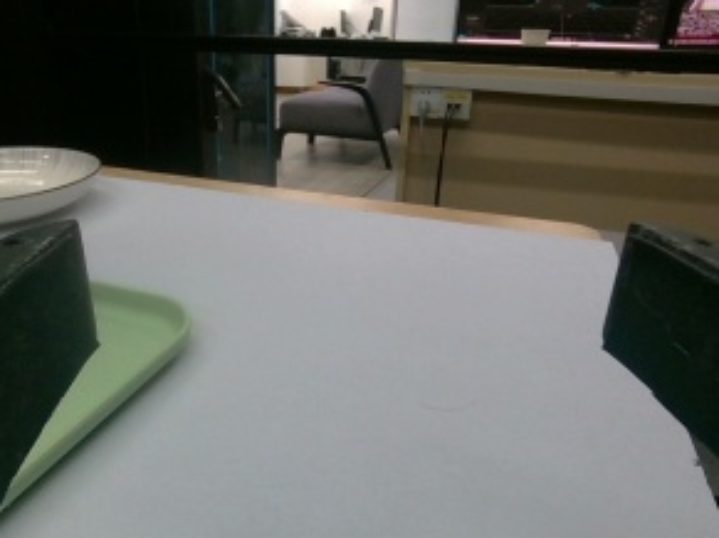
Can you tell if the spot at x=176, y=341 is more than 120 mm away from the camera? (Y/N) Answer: Y
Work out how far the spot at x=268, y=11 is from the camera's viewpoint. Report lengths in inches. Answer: ~64.0 in
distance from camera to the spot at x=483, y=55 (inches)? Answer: ~46.9 in
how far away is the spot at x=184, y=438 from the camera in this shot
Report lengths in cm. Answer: ~20.5 cm
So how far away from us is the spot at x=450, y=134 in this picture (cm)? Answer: ~155.0 cm
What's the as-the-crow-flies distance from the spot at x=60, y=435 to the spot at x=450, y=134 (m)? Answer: ~1.483 m
